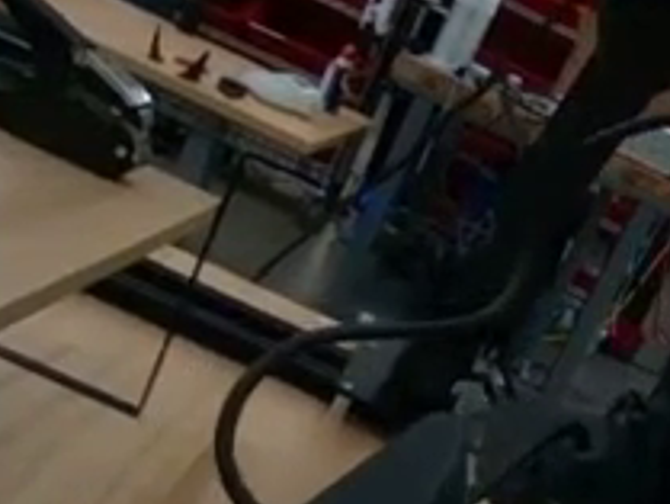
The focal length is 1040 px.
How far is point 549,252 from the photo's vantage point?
0.710 meters

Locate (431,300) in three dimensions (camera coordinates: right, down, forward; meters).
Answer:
(0.072, 0.035, 0.764)

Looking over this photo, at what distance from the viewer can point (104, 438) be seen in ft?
2.136

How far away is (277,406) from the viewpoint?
2.567ft

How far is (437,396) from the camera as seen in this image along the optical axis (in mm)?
806

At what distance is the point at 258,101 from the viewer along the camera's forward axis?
97.80 inches

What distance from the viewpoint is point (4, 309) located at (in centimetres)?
40.8

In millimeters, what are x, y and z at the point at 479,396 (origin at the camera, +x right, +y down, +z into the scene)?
(114, 113, 807)

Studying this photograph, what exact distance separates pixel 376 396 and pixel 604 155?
267 millimetres

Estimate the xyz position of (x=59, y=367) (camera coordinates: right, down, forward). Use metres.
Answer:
(-0.175, 0.076, 0.715)

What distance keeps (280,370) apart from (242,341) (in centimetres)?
4.0

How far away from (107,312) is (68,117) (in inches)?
10.78

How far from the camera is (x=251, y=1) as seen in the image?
164.22 inches

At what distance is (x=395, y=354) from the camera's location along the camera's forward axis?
83.6cm

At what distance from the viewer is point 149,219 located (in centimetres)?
56.0
